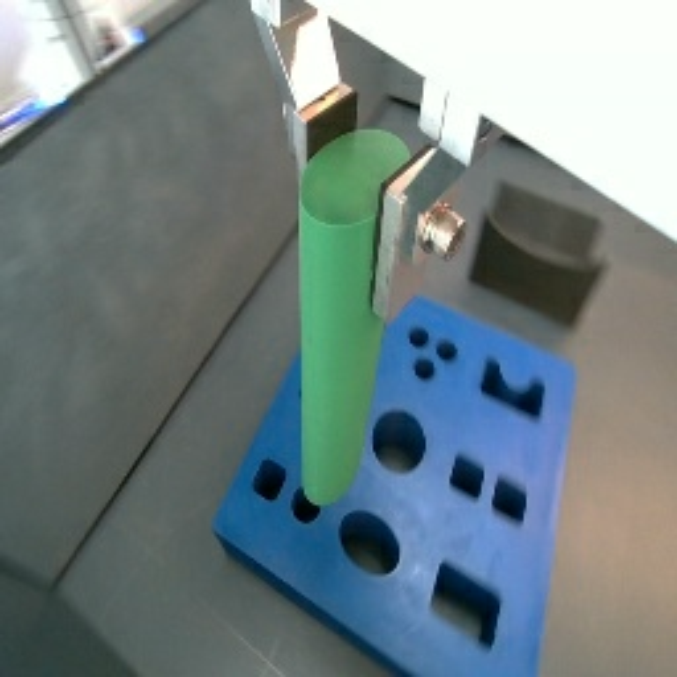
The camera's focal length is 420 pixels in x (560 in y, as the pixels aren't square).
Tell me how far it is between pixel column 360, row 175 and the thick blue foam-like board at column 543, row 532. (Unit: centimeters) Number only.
26.5
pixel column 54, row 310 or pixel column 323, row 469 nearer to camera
pixel column 323, row 469
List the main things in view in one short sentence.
There is a green cylinder held by metal gripper jaws, a blue board with holes, and a dark block with a curved notch on a grey surface.
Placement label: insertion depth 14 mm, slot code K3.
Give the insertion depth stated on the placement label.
14 mm
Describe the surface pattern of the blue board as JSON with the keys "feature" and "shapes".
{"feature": "cut-out holes", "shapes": ["round", "square", "rectangular", "notched"]}
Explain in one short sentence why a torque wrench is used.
A torque wrench is used to tighten a fastener to a set torque without over-tightening it.
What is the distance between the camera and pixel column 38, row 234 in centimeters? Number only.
34.6
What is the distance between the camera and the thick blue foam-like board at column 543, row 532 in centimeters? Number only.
29.7
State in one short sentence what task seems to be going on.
A gripper seems to be placing a green cylinder into a hole in a blue board.
